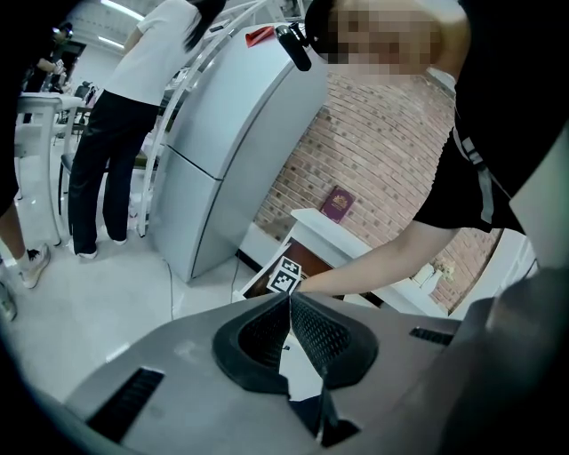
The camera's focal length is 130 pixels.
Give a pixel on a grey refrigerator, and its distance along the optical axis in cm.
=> column 222, row 151, 43.2 cm
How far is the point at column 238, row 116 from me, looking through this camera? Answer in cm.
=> The distance between the lens and the point at column 238, row 116 is 39.1 cm.
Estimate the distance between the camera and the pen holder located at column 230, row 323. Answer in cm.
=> There isn't a pen holder in this view.
